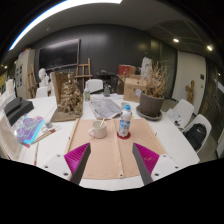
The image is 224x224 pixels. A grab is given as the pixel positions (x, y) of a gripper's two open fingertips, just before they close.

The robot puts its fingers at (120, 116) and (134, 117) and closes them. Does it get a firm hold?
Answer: No

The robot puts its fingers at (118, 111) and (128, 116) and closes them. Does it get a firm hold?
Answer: No

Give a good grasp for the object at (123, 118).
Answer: [[119, 110], [133, 111]]

